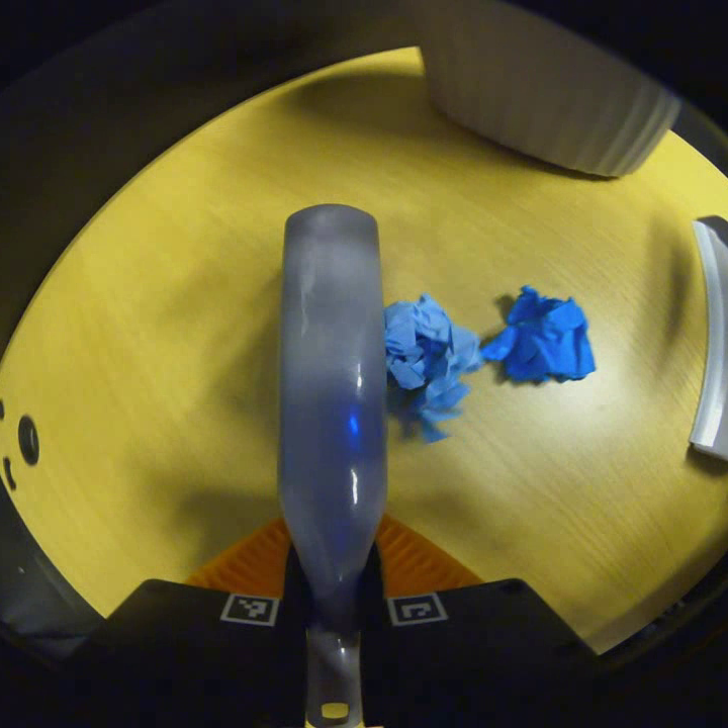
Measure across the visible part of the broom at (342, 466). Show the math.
True span ≈ 3.7 cm
Edges: (278, 466), (385, 466)
Span in the image = 385 − 278 = 107 px
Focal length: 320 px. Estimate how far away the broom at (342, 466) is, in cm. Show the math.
Depth = focal length × true span / span in the image = 320 × 3.7 / 107 = 11.1 cm
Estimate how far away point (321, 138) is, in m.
0.178
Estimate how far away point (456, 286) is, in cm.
14.9
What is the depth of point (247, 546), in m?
0.106
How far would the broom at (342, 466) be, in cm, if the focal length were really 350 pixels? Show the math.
Depth = focal length × true span / span in the image = 350 × 3.7 / 107 = 12.1 cm
